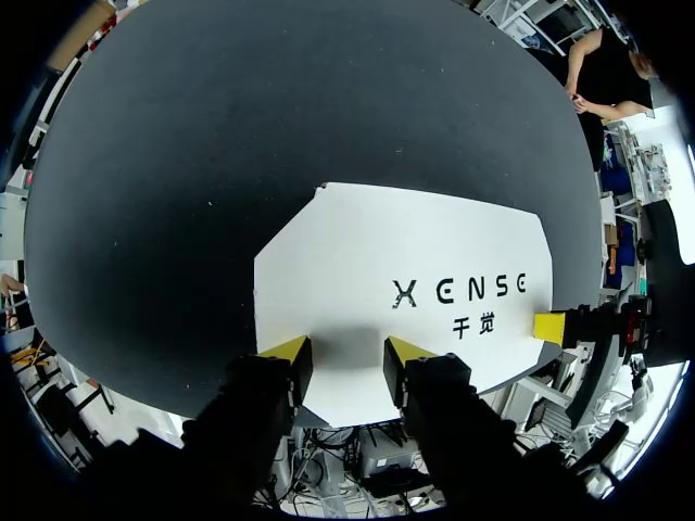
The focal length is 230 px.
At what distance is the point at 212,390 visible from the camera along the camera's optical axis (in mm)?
138

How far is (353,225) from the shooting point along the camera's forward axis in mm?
120

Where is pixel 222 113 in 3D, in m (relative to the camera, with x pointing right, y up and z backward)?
(-0.103, 0.114, -0.138)

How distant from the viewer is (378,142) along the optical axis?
16.5cm

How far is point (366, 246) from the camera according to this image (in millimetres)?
121

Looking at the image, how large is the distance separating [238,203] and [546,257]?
0.904 feet

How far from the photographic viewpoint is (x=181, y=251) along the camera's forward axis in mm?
134

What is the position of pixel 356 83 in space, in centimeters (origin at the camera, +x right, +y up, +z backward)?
(0.6, 15.2, -16.1)

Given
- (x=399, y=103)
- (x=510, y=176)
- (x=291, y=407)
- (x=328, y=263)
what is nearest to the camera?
(x=291, y=407)

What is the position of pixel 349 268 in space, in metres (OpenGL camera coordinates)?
(0.000, -0.007, -0.118)

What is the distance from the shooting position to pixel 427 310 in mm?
126

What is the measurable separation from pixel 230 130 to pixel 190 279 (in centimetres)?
11.6

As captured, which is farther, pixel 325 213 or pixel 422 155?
pixel 422 155

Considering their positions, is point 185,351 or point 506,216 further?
point 506,216

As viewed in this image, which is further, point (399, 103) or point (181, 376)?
point (399, 103)

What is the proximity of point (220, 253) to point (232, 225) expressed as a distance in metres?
0.02

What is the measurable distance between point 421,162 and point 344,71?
0.11 meters

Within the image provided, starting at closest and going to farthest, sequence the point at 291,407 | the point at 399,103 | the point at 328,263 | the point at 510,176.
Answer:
the point at 291,407, the point at 328,263, the point at 399,103, the point at 510,176

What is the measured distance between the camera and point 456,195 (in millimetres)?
181

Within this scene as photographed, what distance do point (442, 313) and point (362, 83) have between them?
0.20 m

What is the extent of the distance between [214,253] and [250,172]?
6.3 centimetres

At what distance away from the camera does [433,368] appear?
7.5cm

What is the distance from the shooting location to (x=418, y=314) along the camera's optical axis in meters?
0.12
